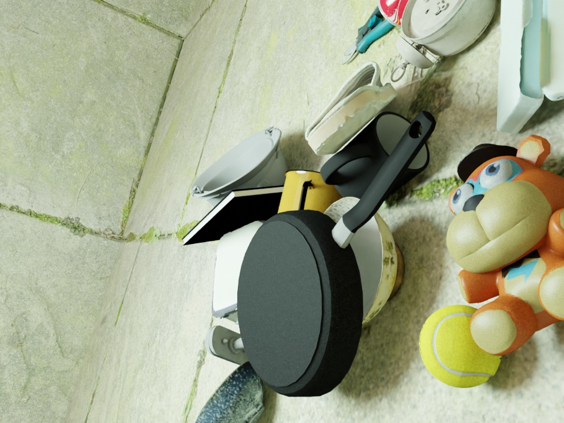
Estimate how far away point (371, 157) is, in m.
0.569
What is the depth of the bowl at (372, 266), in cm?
58.7
